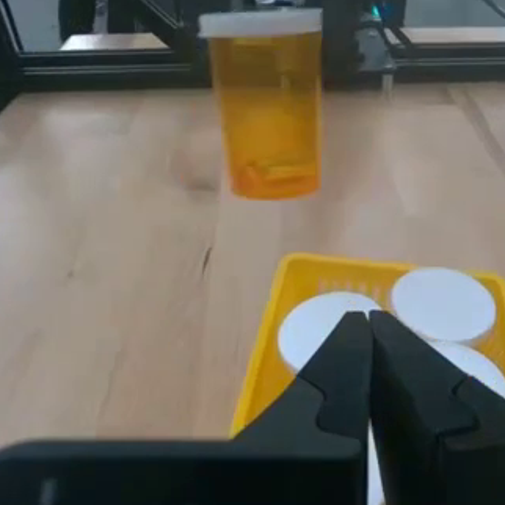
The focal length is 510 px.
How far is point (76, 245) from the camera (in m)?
0.351
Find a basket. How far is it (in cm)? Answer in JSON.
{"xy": [312, 275], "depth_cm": 26.1}
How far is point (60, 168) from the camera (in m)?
0.429
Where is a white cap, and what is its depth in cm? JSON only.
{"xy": [292, 21], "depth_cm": 17.4}
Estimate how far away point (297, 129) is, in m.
0.194
